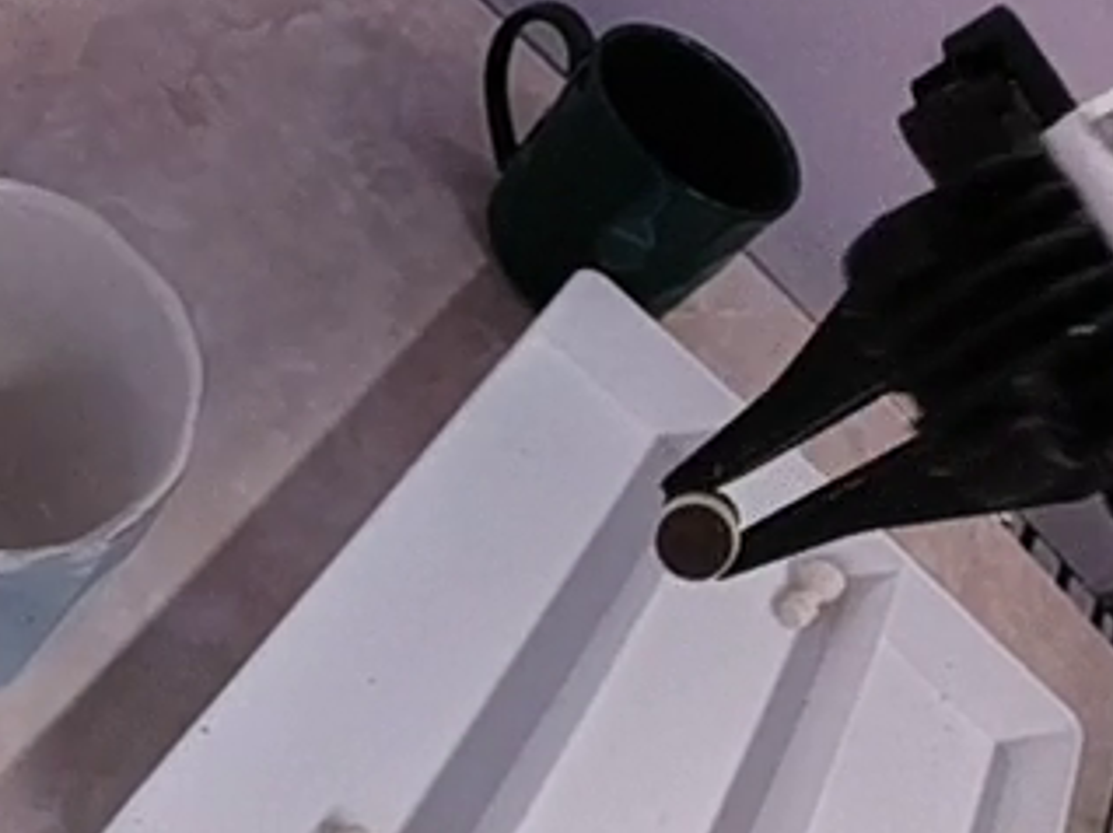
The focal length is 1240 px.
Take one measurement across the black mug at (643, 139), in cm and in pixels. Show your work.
True size ≈ 10.3 cm
Edge pixels: (643, 26), (643, 306)
Apparent size = 306 − 26 = 280 px
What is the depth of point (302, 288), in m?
0.401
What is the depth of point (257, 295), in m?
0.389
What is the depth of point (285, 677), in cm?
32.4
